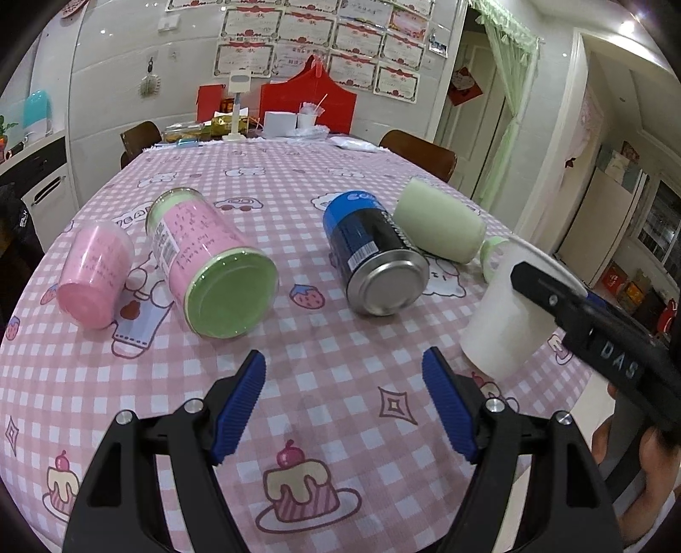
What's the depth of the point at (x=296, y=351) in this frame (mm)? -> Approximately 173 millimeters
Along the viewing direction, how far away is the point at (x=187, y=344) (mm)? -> Approximately 155 millimeters
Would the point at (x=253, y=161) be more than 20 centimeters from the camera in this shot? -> Yep
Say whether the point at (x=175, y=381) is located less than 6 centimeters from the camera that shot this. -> Nope
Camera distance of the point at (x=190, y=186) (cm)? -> Approximately 35.7 centimeters
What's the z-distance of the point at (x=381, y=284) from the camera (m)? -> Approximately 0.181 meters
